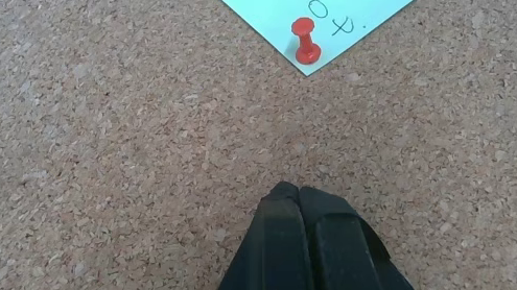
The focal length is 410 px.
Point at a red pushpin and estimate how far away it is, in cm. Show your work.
Position in the image: (305, 40)
Endpoints: (302, 17), (310, 64)
Size in the image = √((310 - 302)² + (64 - 17)²) = 48 px
Real size ≈ 1.5 cm
Depth = focal length · real size / size in the image = 410 · 1.5 / 48 = 12.8 cm
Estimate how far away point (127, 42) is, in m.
0.136
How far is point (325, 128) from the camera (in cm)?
11.5
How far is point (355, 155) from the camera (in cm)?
11.1
